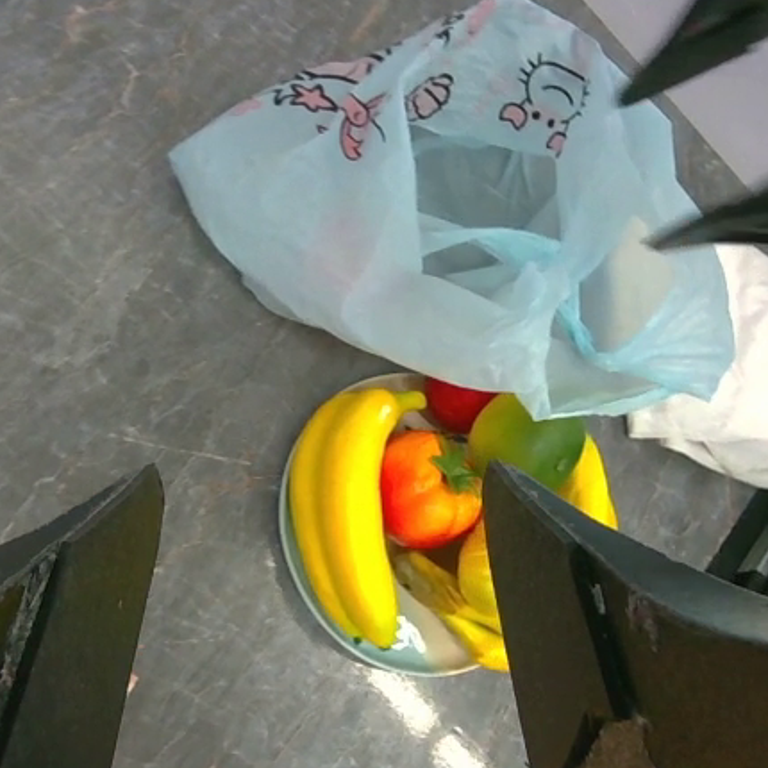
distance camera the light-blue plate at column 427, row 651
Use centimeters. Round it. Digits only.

46

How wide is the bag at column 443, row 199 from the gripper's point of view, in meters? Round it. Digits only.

0.28

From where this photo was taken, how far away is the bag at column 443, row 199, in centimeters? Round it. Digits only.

59

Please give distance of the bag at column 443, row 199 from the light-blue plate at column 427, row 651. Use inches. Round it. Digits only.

14

